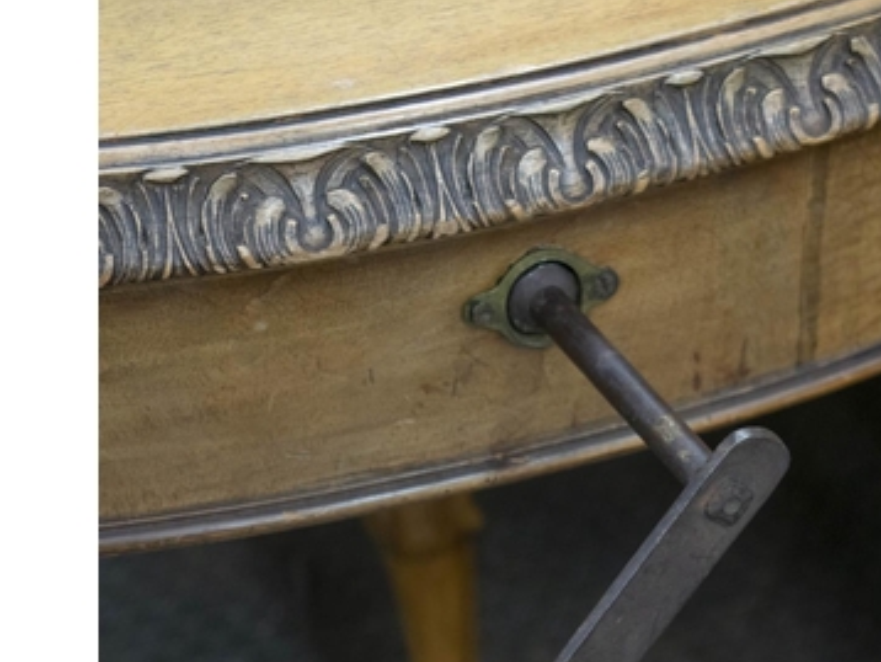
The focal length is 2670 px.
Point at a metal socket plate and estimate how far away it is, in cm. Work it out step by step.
Pixel: (537, 257)
Opposite edges: (463, 318), (609, 267)
Size in pixels = sqrt((609 - 463)^2 + (318 - 267)^2) = 155 px
Real size ≈ 6.2 cm
Distance from the camera = focal length * real size / size in pixels = 2670 * 6.2 / 155 = 106.8 cm
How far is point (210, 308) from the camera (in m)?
1.039
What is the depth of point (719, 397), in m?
1.152
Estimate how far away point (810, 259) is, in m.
1.124
